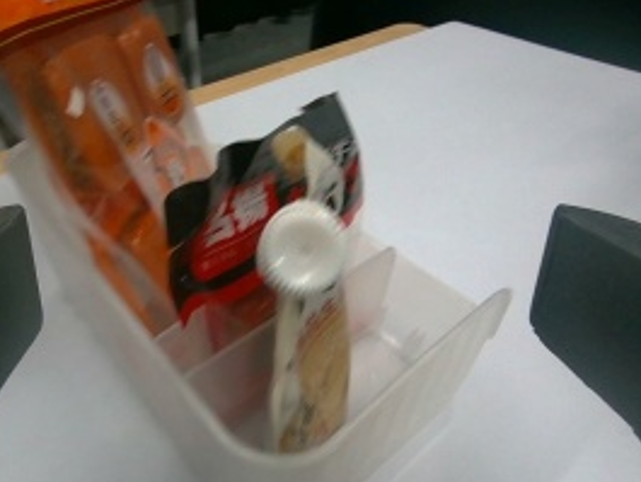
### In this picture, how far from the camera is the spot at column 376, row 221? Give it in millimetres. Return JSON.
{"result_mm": 386}

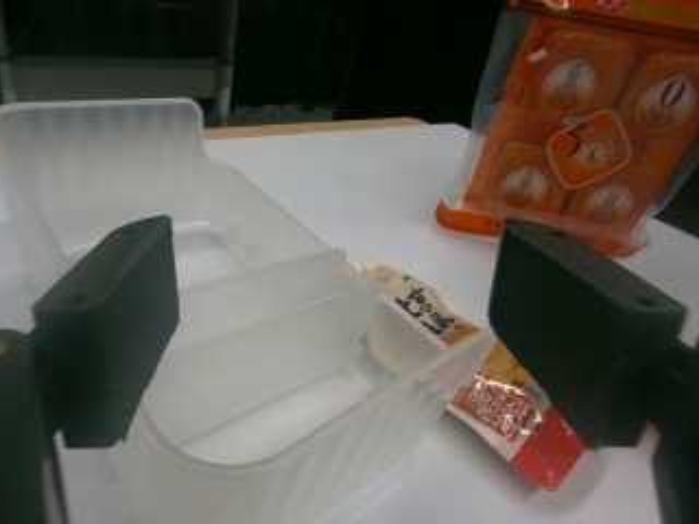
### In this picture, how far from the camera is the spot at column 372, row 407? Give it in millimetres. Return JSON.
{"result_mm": 131}

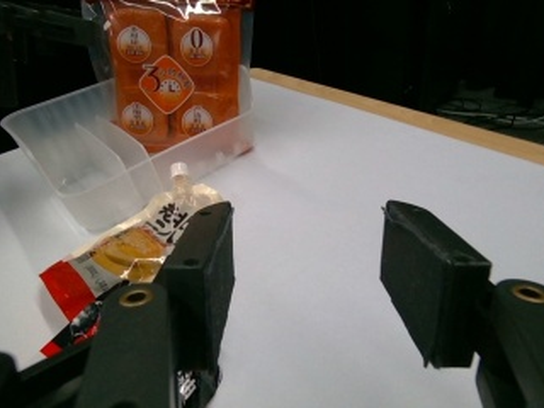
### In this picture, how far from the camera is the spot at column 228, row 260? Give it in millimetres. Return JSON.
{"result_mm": 93}

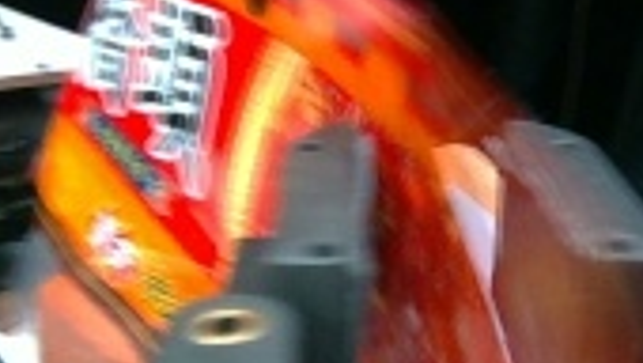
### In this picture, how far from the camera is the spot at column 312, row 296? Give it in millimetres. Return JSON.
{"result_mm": 75}

